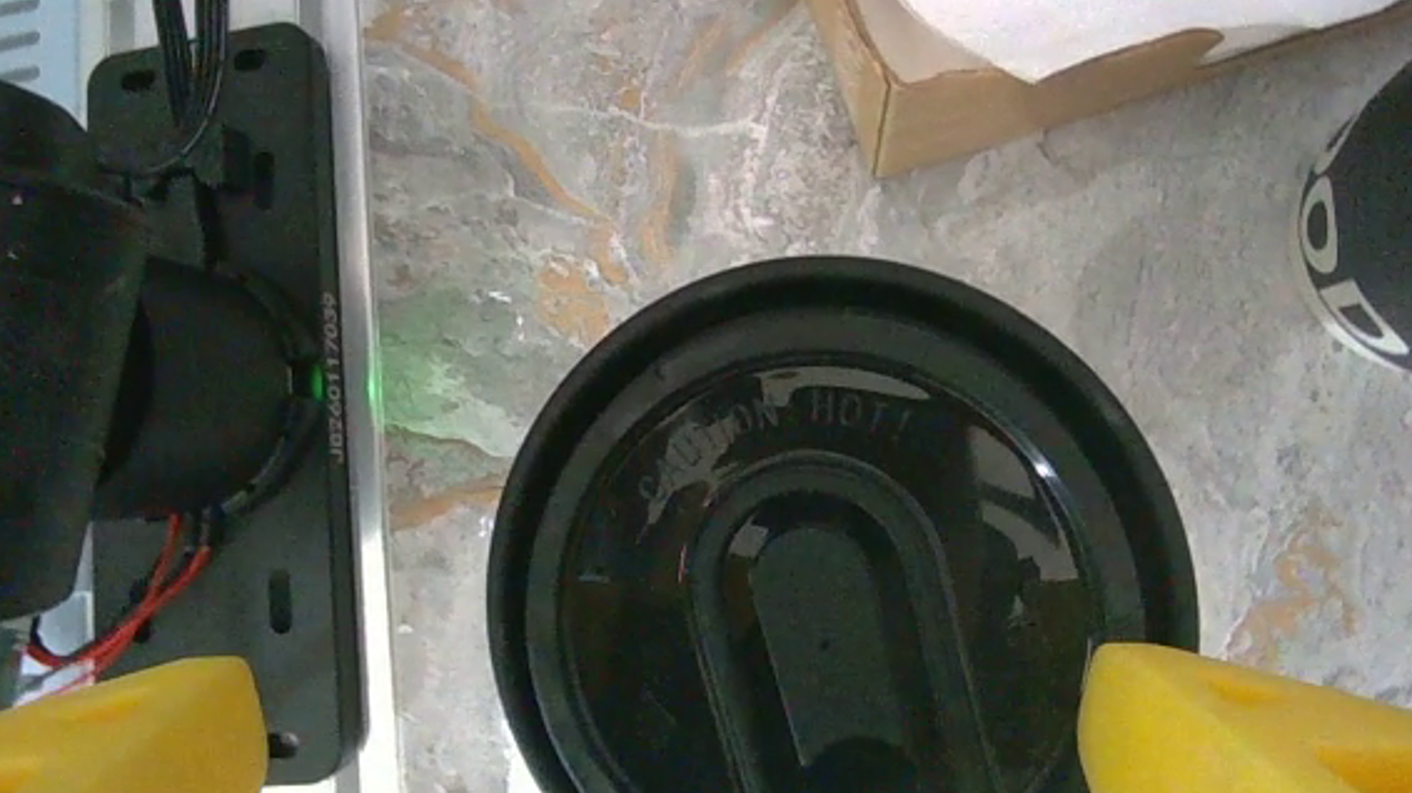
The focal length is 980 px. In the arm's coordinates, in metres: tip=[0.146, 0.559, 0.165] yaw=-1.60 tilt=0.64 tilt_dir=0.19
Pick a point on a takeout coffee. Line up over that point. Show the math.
Takeout coffee: at (834, 577)
Going straight down, the gripper lands at: (703, 658)
Error right in the picture ≈ 0.016 m
Error up in the picture ≈ 0.009 m
Picture right, in the arm's axes = (cos(yaw), sin(yaw)) = (cos(-1.60), sin(-1.60)) = (-0.029, -1.000)
Picture up, in the arm's axes = (-sin(yaw), cos(yaw)) = (1.000, -0.029)
Move = error right × picture right + error up × picture up = 0.016 × (-0.029, -1.000) + 0.009 × (1.000, -0.029) = (0.009, -0.016) m
Target = tip + move = (0.146, 0.559) + (0.009, -0.016) = (0.155, 0.543) m
Length of the move = √(0.009² + (-0.016)²) = 0.018 m
Already lined up (within 0.02 m)? 0.018 < 0.02, so yes
